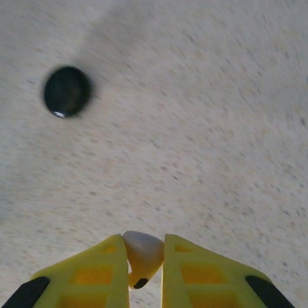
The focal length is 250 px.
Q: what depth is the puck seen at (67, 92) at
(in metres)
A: About 0.223 m.
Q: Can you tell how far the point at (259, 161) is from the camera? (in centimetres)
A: About 19.6 cm.
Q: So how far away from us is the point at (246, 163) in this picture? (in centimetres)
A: About 19.8 cm.
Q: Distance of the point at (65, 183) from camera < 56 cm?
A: Yes.
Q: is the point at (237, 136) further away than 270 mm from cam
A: No.
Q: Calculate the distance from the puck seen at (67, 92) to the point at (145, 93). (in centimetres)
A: About 7.0 cm.
